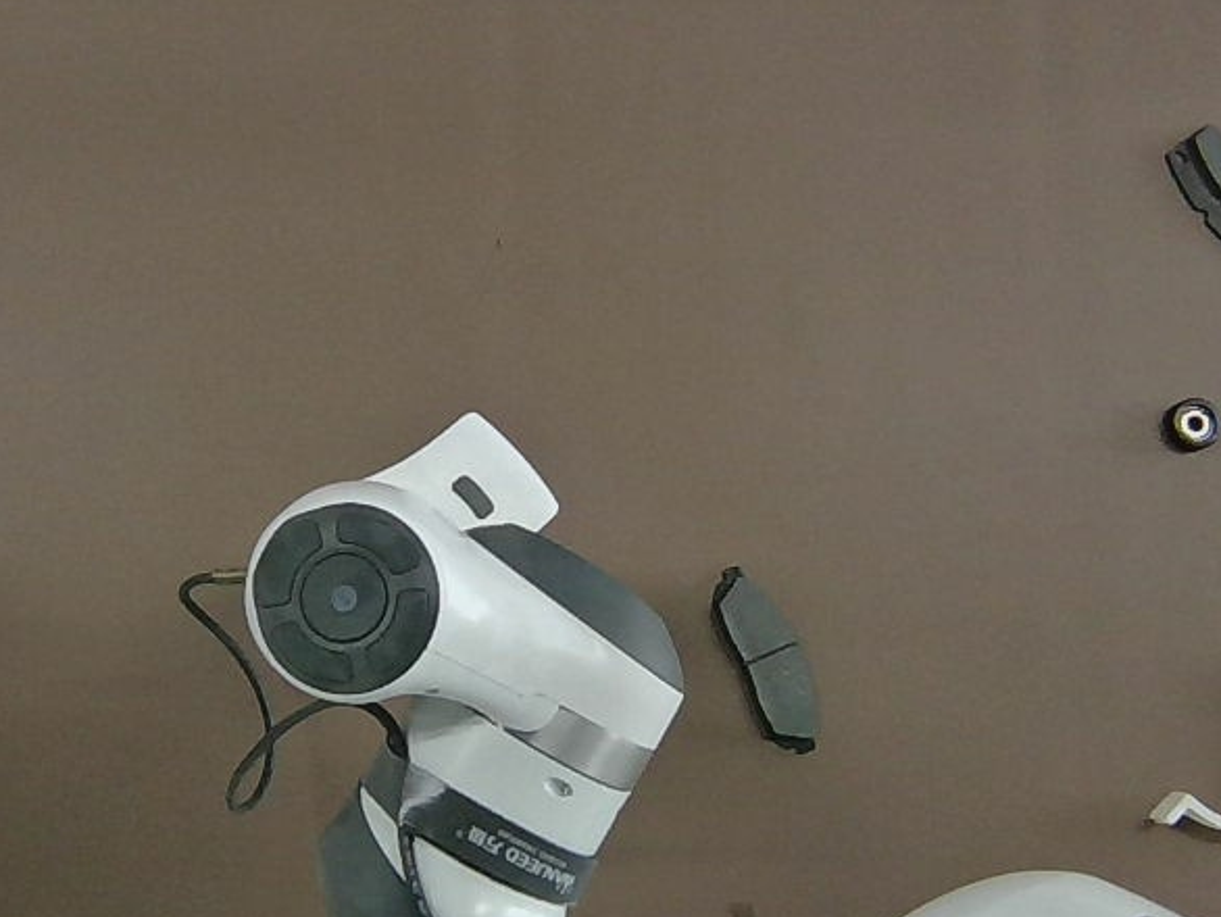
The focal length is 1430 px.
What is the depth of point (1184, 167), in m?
0.907
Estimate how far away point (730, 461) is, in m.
0.886
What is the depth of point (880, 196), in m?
0.909
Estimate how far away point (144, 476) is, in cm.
88.3
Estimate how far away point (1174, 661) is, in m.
0.871
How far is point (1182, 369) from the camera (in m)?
0.894
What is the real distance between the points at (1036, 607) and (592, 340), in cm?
32.0
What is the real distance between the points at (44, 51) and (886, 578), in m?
0.633
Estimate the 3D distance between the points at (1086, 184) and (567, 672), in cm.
57.7
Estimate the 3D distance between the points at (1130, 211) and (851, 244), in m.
0.179
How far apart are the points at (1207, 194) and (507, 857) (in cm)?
65.5
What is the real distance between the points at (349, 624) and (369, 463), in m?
0.375
